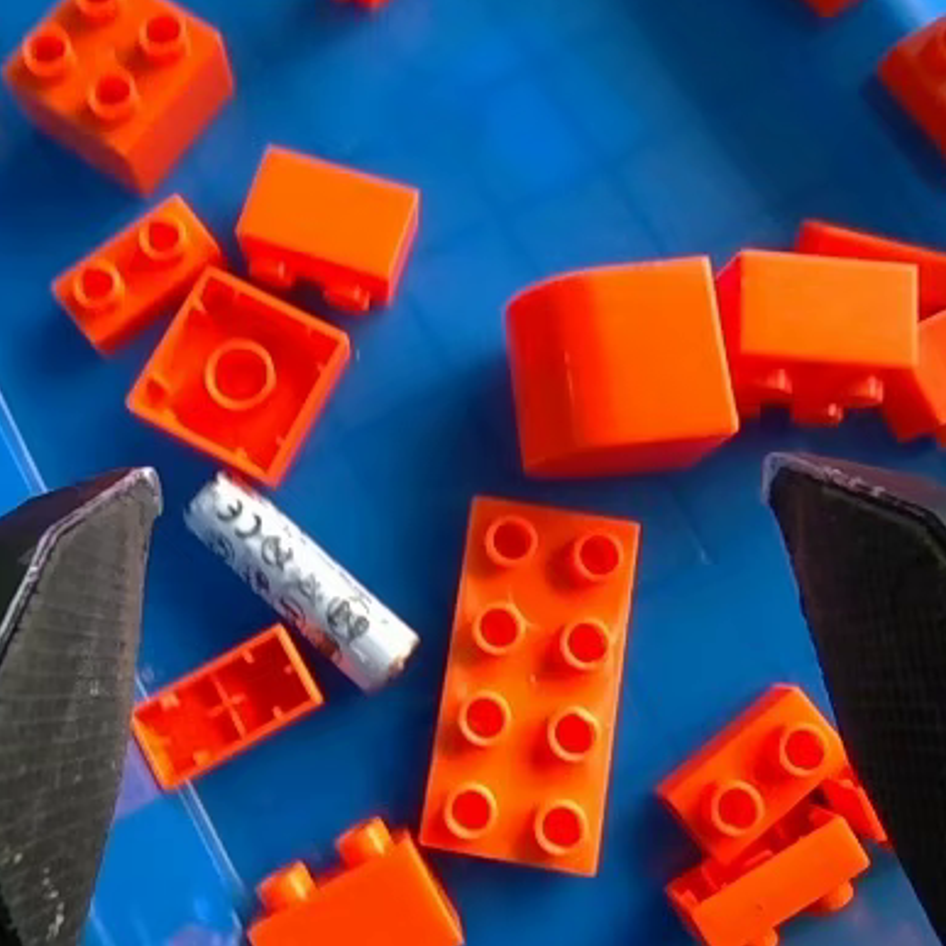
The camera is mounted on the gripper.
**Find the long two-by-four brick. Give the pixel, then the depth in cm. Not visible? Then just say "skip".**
x=529, y=680, 16 cm

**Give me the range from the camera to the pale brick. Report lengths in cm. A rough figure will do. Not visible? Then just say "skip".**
skip

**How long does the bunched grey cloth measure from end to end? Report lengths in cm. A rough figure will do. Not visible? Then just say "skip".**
skip

